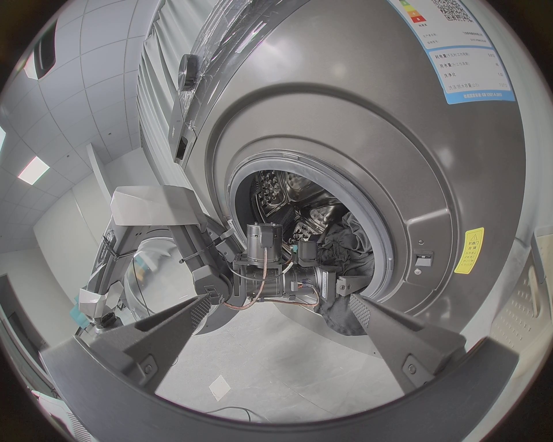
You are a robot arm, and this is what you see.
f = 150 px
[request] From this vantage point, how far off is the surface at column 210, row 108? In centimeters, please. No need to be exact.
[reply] Around 17 centimeters
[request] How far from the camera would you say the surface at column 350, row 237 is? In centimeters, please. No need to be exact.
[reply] Around 33 centimeters
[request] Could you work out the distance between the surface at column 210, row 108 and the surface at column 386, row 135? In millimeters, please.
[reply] Around 217 millimeters
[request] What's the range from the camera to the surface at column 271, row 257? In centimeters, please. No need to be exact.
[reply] Around 21 centimeters
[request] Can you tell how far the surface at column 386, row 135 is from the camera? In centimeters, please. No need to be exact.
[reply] Around 9 centimeters
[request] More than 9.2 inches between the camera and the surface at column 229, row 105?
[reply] No
